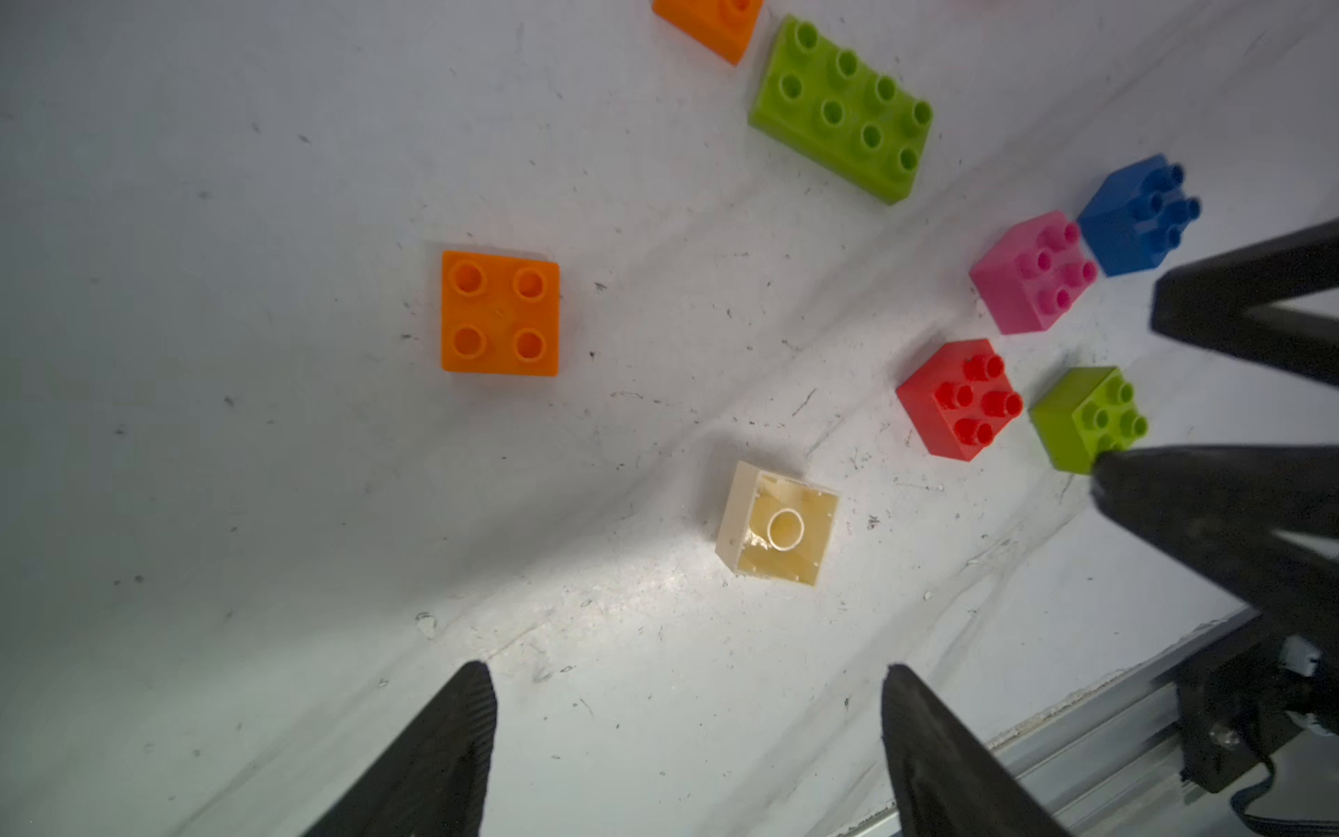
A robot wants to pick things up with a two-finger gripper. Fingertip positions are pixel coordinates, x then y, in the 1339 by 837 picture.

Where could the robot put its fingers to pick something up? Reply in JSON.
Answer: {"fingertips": [[729, 626], [789, 405]]}

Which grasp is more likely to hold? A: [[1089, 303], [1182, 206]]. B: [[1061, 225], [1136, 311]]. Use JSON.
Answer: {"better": "A", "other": "slips"}

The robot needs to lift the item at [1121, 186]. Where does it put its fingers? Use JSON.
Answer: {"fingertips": [[1111, 301], [1136, 145]]}

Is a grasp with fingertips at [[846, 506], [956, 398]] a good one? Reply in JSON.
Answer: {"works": false, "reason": "finger_hits_object"}

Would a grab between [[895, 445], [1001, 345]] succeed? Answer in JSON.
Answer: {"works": true}

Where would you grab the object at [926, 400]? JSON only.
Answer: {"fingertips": [[915, 334], [983, 466]]}

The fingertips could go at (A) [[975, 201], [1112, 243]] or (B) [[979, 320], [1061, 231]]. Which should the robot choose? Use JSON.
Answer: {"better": "B", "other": "blocked"}

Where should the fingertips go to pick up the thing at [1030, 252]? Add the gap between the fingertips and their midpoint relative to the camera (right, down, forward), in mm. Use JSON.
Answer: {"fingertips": [[1004, 349], [1040, 204]], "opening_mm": 57, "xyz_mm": [134, -55, 191]}

